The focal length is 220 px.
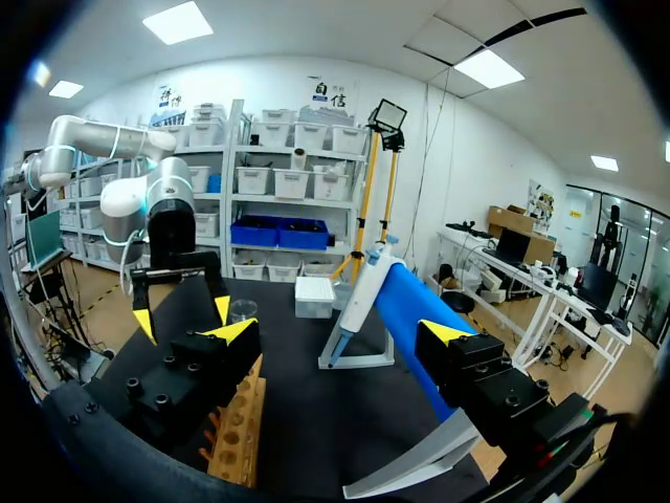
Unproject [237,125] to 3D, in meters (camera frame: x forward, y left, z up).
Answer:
(1.513, 0.859, 1.001)

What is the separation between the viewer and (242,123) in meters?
1.746

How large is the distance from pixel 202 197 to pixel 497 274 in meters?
3.594

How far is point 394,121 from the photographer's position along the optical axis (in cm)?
155.9

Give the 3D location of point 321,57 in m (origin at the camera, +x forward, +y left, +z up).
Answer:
(1.842, 0.202, 2.142)

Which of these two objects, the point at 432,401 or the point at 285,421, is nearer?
the point at 432,401

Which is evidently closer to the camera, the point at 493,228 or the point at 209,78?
the point at 209,78

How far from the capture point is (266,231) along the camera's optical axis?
5.764 ft

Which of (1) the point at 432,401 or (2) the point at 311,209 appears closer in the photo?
(1) the point at 432,401

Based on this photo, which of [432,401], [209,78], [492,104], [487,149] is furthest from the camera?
[487,149]

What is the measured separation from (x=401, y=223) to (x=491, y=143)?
1.976 meters

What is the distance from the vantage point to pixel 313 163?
196.6 centimetres

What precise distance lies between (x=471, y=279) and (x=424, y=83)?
2539mm

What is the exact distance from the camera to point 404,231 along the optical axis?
2572 mm

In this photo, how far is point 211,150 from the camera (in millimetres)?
1560

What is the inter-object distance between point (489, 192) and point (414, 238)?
1459 mm

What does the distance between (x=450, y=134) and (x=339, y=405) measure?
9.882ft

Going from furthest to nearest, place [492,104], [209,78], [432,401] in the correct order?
[492,104] → [209,78] → [432,401]

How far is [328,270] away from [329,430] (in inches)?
78.01

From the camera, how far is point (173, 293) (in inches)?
21.45

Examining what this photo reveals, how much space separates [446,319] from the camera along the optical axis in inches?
6.50

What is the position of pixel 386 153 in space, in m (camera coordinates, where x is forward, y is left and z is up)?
(2.264, -0.522, 1.010)

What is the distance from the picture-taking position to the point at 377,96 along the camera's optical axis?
6.861 ft
